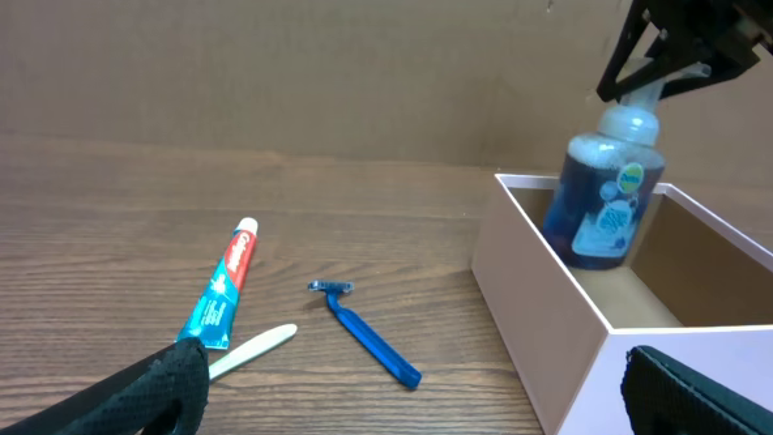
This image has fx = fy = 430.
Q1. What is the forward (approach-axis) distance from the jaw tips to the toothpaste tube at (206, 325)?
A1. approximately 15.7 cm

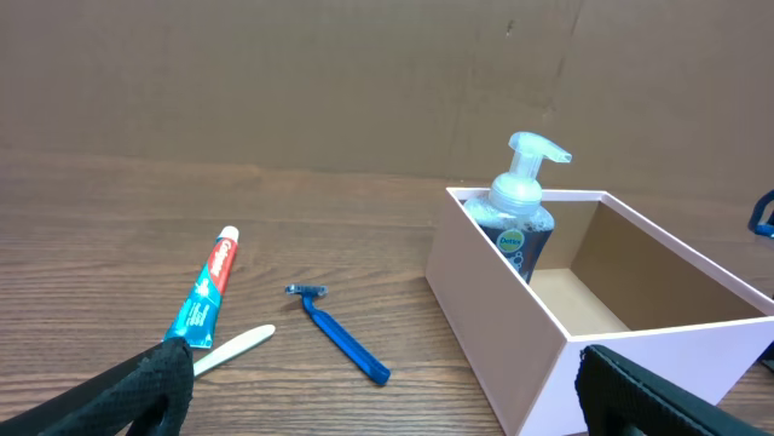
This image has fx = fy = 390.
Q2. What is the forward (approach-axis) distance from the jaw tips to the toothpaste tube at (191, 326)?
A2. approximately 15.8 cm

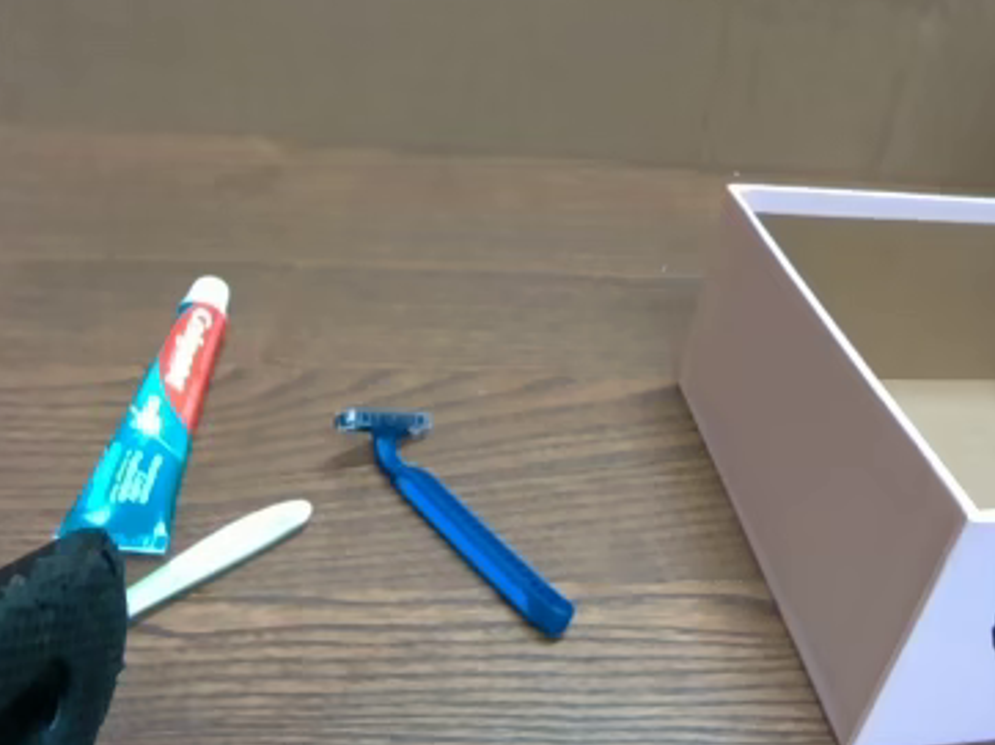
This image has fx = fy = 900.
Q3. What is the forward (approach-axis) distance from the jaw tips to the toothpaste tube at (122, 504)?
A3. approximately 15.7 cm

